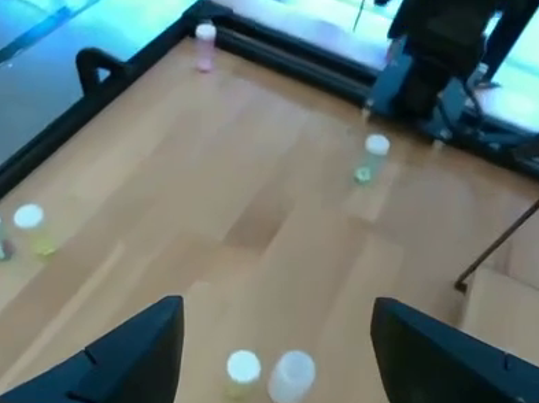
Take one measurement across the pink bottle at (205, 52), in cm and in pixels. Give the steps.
Physical size ≈ 6.5 cm
Endpoints: (205, 23), (205, 71)
Apparent size = 71 − 23 = 48 px
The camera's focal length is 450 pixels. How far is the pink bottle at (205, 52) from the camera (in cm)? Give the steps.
Distance from the camera = focal length × physical size ÷ apparent size = 450 × 6.5 ÷ 48 = 60.9 cm
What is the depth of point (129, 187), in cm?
53.0
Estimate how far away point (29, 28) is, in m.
2.119
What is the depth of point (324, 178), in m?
0.563
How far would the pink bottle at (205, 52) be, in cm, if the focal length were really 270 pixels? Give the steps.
Distance from the camera = focal length × physical size ÷ apparent size = 270 × 6.5 ÷ 48 = 36.6 cm
